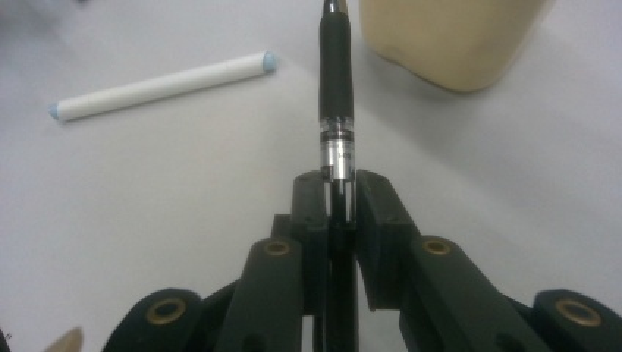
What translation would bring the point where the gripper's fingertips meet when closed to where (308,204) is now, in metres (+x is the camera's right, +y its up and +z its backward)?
(-0.009, -0.001, 0.032)

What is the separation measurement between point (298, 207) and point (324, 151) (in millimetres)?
20

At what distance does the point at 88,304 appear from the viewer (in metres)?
0.156

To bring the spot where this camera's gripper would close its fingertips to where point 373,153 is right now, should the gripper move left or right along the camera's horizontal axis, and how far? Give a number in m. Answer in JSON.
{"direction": "right", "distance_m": 0.024}

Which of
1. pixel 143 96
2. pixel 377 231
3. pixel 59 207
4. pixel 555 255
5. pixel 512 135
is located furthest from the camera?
pixel 143 96

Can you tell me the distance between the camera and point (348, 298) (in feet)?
0.285

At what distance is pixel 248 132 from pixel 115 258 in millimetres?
97

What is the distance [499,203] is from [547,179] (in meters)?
0.026

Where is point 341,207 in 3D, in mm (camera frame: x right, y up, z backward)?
(8, -9, -88)

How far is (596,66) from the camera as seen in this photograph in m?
0.171

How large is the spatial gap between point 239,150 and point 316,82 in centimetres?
6.1

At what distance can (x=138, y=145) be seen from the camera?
192 millimetres

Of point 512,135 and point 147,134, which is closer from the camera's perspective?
point 512,135

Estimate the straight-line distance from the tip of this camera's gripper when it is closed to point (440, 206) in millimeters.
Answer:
67

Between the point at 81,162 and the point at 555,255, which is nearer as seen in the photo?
the point at 555,255

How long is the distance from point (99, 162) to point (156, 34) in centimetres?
10.4

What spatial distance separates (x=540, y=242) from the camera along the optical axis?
140 mm

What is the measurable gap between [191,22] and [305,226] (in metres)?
0.219

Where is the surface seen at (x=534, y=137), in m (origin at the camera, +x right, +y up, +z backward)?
(0.113, 0.020, -0.160)

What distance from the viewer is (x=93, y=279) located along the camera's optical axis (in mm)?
162

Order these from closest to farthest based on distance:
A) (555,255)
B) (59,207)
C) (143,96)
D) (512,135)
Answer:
(555,255), (512,135), (59,207), (143,96)

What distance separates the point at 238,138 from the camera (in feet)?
0.605

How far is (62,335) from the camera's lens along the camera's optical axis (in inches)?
6.00

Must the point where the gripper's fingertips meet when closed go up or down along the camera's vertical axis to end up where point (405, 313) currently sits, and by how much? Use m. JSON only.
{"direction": "down", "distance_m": 0.025}

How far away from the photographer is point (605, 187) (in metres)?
0.145

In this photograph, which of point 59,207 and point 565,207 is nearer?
point 565,207

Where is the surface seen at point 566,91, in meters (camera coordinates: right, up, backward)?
(0.136, 0.045, -0.167)
